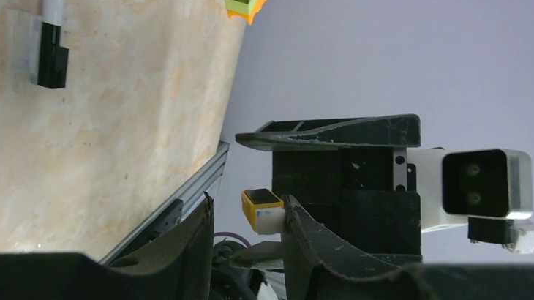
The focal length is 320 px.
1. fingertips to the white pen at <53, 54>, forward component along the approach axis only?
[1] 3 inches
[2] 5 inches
[1] 3 inches
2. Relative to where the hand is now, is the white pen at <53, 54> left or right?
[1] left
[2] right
[1] left
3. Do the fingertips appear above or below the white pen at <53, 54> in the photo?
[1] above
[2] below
[2] below
